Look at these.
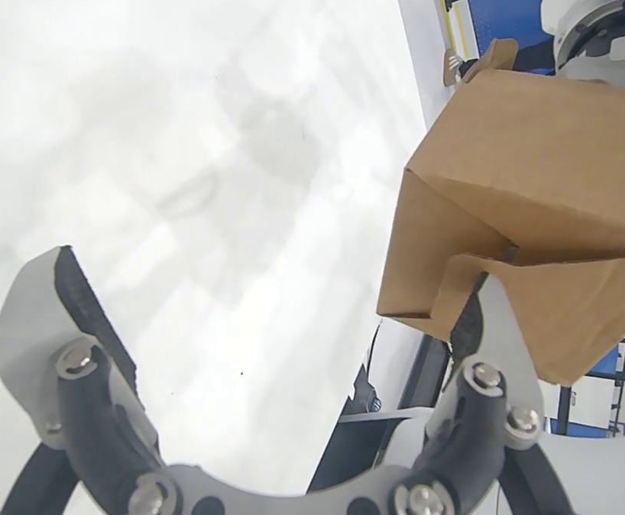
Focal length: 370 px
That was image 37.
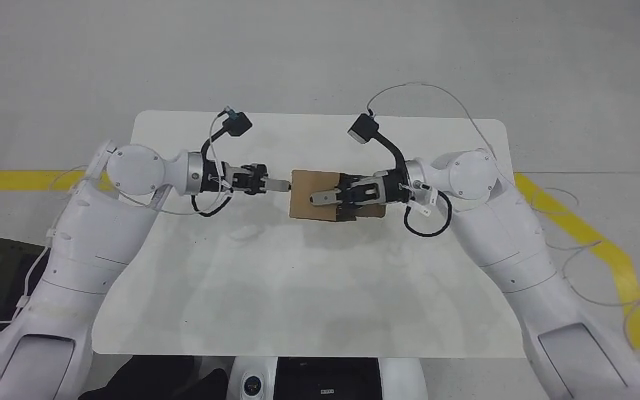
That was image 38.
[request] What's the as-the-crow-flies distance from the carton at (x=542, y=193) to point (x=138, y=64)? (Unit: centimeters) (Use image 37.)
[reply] 24.0 cm
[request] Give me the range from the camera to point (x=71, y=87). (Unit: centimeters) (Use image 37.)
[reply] 19.4 cm
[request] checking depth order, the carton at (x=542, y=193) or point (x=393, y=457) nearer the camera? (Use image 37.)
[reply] the carton at (x=542, y=193)
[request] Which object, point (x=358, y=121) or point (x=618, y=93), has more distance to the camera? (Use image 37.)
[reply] point (x=358, y=121)
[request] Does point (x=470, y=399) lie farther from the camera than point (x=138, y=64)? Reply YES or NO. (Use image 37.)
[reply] NO
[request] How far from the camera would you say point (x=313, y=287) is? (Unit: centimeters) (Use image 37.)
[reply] 40.0 cm
